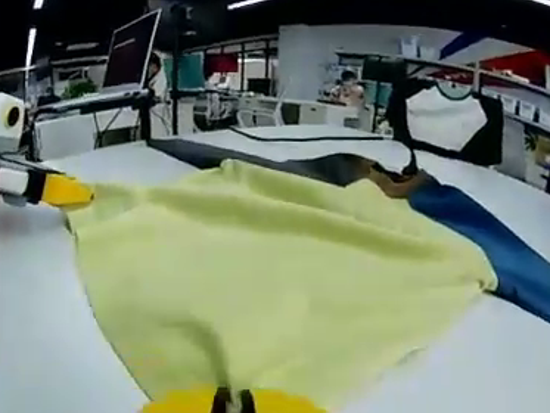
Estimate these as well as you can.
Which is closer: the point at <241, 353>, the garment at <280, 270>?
the point at <241, 353>
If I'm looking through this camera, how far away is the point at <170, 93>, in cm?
~182.8 cm
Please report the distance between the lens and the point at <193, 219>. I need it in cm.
~25.2 cm
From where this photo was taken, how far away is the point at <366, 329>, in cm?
~15.0 cm
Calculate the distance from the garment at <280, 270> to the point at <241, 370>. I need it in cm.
~7.7 cm
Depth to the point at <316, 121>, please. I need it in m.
~3.521 m
